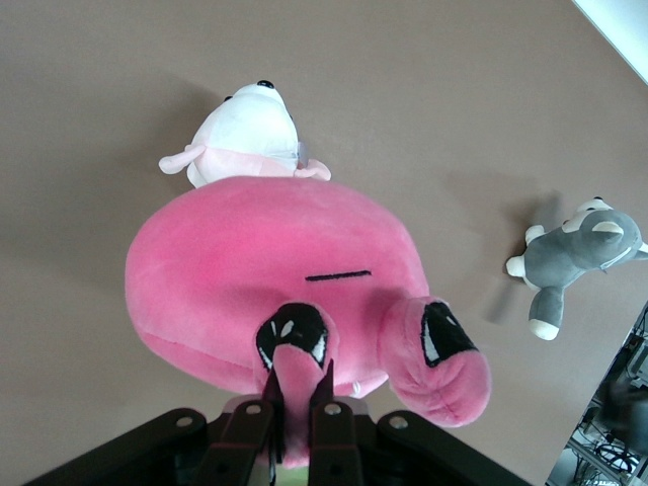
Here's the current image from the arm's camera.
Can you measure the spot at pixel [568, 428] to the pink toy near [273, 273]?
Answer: 116.0 cm
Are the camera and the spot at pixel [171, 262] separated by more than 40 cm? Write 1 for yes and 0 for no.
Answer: 0
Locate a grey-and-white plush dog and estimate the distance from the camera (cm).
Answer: [577, 258], 66.3 cm
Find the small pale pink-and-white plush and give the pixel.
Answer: [248, 137]
